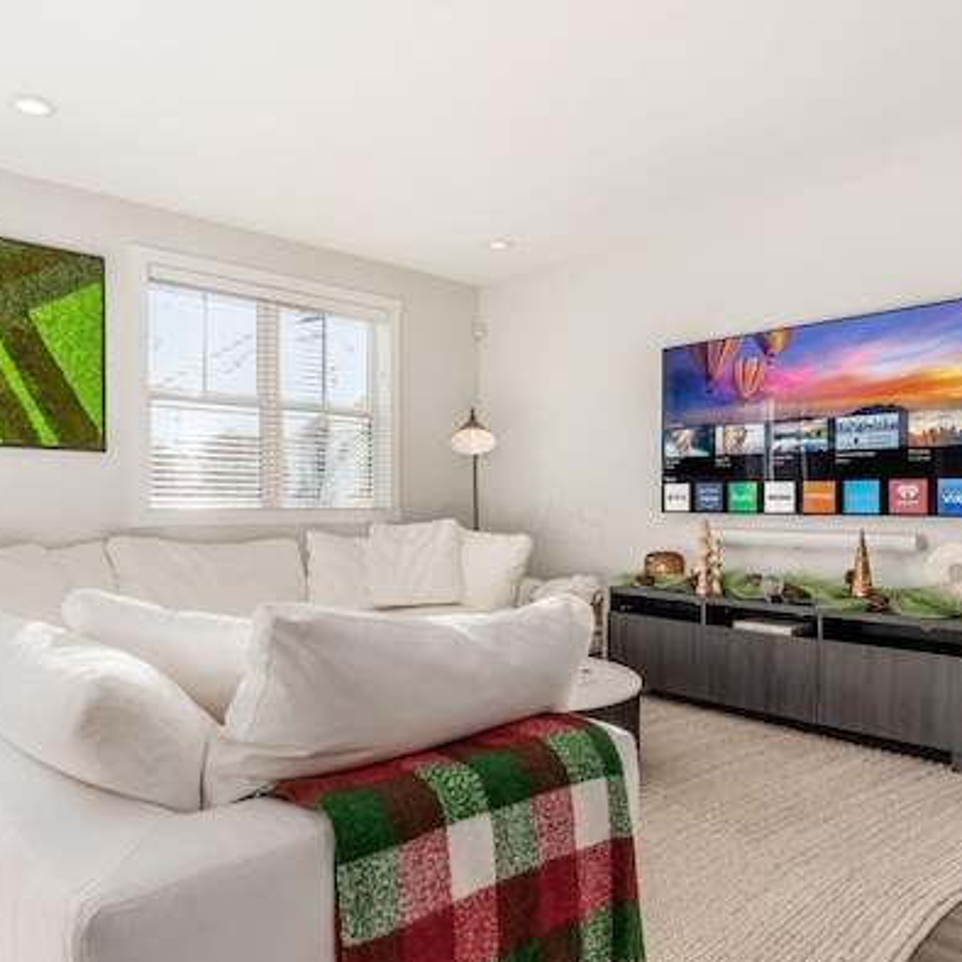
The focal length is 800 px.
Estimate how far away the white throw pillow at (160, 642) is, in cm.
135.0
